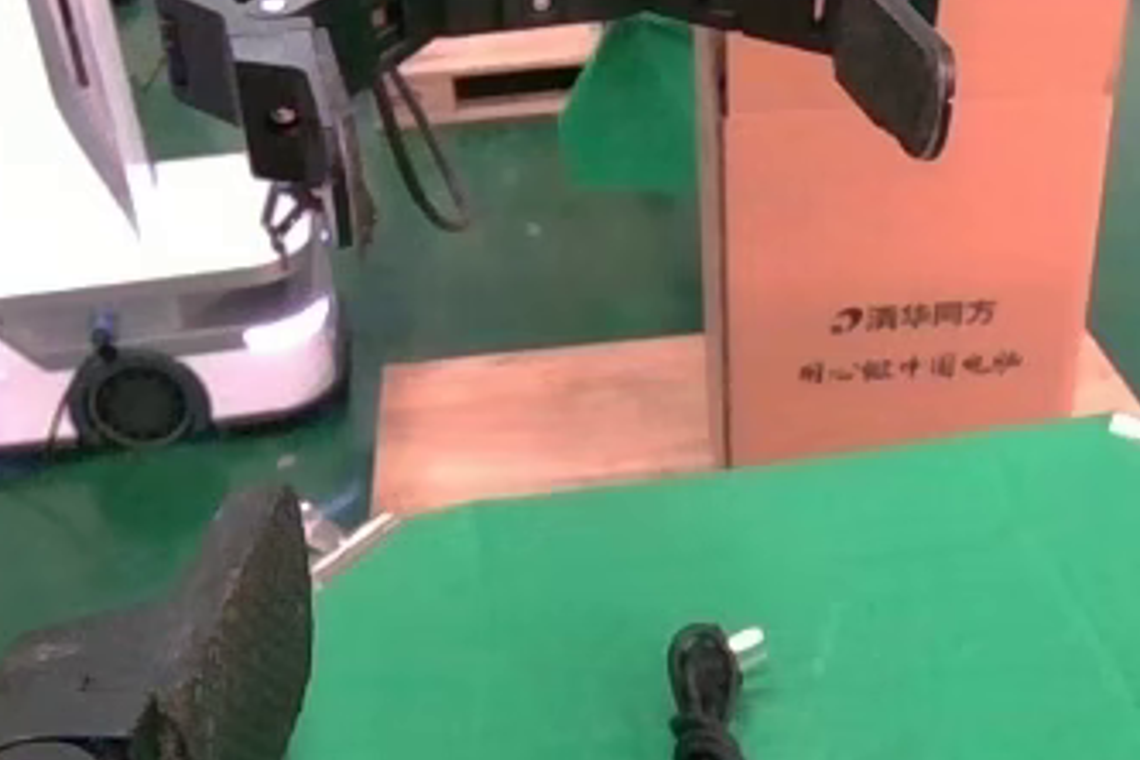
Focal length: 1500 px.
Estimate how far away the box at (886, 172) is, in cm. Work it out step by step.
Physical span: about 41.5 cm
Opposite edges: (702, 178), (1102, 167)
Span in the image = sqrt((1102 - 702)^2 + (178 - 167)^2) = 400 px
Depth = focal length * physical span / span in the image = 1500 * 41.5 / 400 = 155.6 cm
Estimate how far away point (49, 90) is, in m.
2.054
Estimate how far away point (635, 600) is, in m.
0.889
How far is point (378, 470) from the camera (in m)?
2.065
